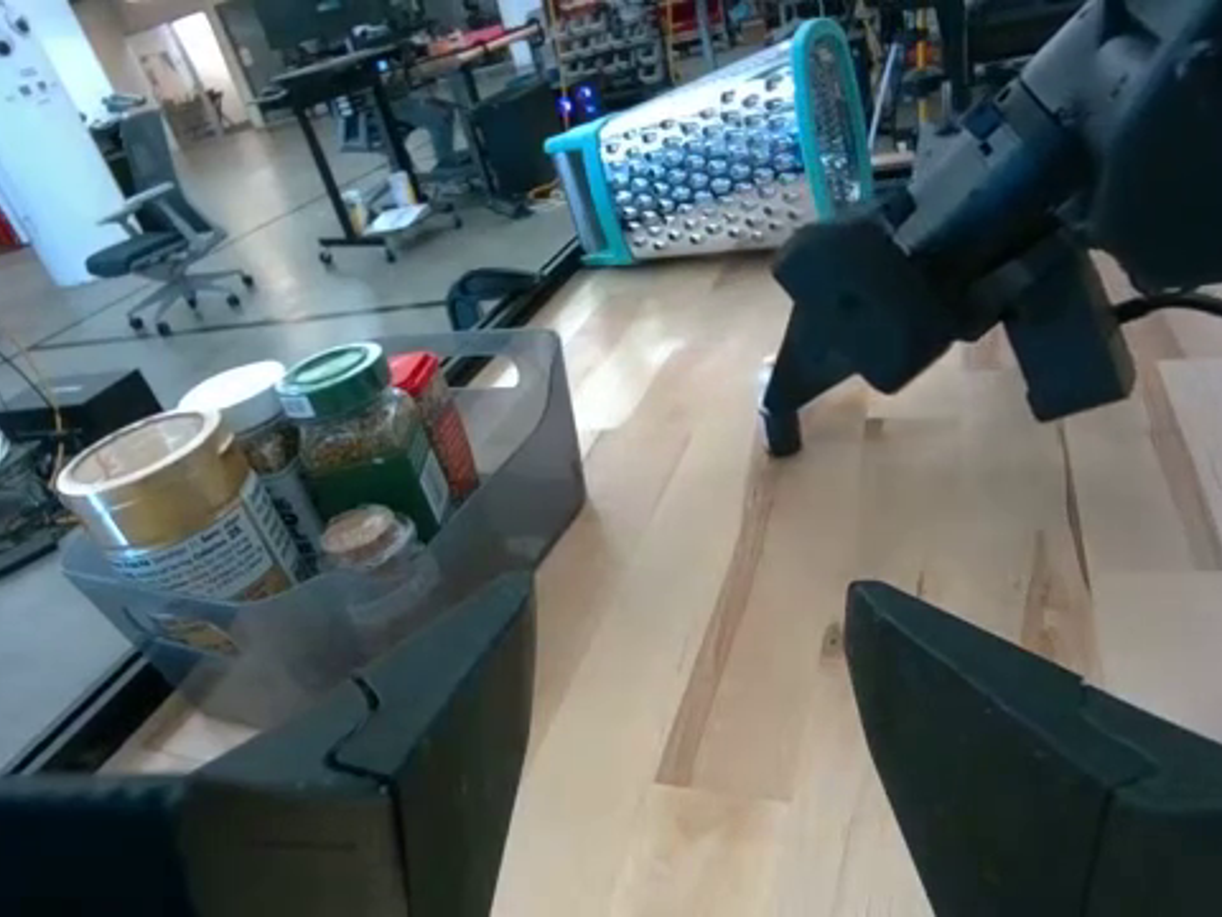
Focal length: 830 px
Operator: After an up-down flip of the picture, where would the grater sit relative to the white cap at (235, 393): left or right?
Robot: right
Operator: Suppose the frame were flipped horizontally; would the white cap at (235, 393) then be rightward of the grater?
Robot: yes
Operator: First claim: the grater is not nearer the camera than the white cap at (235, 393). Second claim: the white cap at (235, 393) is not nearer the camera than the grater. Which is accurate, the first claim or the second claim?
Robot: the first claim
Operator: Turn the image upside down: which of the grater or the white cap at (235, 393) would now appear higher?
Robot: the white cap
